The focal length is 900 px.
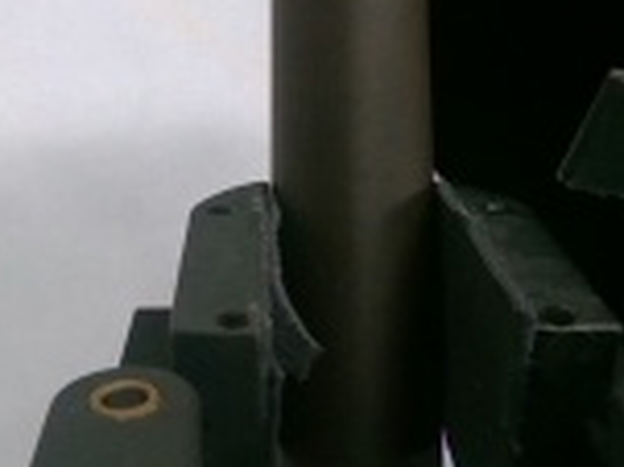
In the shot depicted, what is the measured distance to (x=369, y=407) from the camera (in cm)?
8.8

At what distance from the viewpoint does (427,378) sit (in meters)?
0.091

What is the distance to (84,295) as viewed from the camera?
21.9 centimetres

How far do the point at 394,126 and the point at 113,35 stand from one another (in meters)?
0.243

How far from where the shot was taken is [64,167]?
0.246 meters

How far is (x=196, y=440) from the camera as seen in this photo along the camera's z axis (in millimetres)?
66

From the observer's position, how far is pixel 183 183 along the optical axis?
0.927ft

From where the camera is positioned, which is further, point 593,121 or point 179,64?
point 179,64

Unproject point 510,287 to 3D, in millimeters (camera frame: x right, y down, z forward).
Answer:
(16, 4, 75)

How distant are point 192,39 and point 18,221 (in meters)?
0.153

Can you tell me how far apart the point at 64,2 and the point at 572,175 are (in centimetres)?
19.0

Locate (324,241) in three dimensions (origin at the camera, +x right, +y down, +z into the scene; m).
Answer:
(0.001, 0.001, 0.088)

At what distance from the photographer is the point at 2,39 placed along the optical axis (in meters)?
0.264

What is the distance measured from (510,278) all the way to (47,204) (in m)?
0.177

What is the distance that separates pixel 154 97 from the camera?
11.98 inches

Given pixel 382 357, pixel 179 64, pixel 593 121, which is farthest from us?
pixel 179 64

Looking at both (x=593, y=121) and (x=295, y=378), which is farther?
(x=593, y=121)

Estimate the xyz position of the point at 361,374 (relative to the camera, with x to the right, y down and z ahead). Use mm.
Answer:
(5, 14, 88)

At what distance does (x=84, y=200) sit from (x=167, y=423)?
185 millimetres

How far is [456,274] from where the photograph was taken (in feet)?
0.285

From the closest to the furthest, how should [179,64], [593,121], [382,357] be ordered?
[382,357], [593,121], [179,64]

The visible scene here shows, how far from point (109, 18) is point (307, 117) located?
0.811ft
